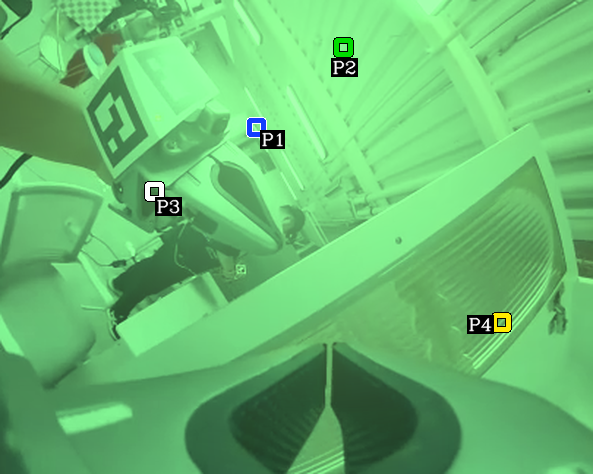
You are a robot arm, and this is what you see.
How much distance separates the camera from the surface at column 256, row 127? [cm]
387cm

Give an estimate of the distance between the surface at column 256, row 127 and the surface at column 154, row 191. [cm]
424cm

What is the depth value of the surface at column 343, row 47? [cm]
180cm

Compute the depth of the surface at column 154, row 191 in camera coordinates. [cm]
16cm

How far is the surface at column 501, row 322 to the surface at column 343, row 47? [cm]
259cm

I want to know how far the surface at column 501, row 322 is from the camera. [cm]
22cm

